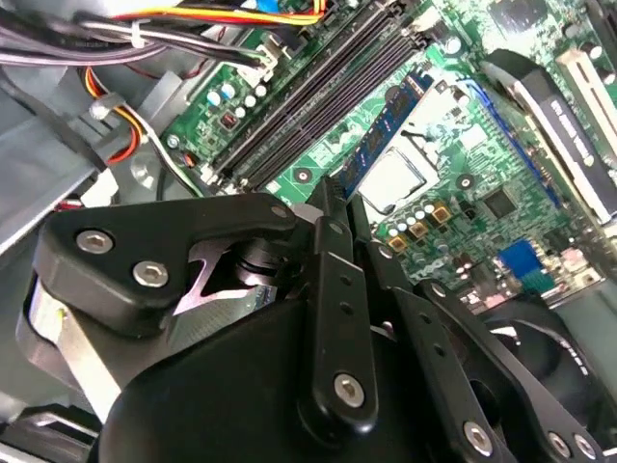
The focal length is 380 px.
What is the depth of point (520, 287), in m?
0.256
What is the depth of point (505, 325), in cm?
23.6
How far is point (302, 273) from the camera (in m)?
0.105
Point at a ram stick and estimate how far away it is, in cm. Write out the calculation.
Pixel: (386, 125)
Edges: (343, 185), (423, 72)
Size in the image = √((423 − 343)² + (185 − 72)²) = 138 px
Actual size ≈ 5.4 cm
Depth = focal length × actual size / size in the image = 380 × 5.4 / 138 = 14.9 cm
